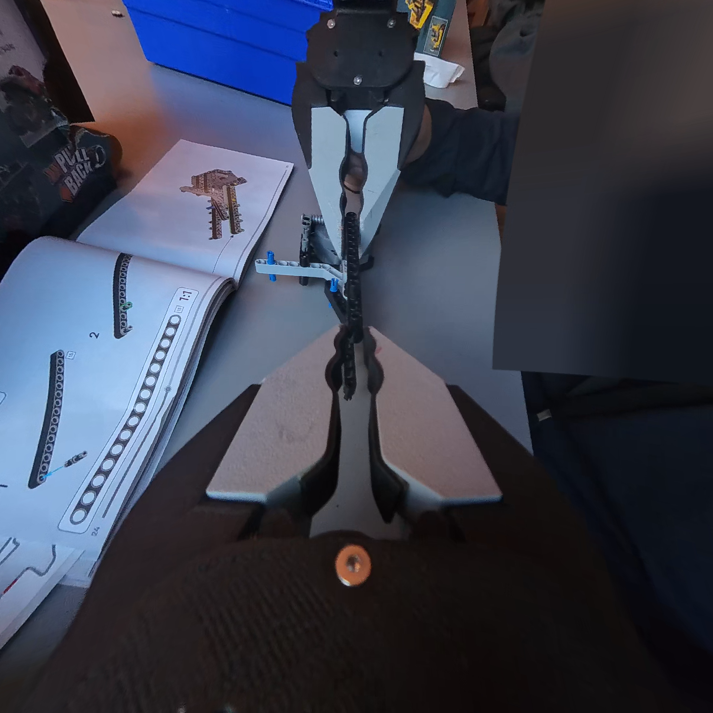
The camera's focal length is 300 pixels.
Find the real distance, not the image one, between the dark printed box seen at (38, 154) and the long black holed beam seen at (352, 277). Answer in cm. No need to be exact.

23

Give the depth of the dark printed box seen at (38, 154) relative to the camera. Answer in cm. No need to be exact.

20

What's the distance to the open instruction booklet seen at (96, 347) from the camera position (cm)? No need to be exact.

18

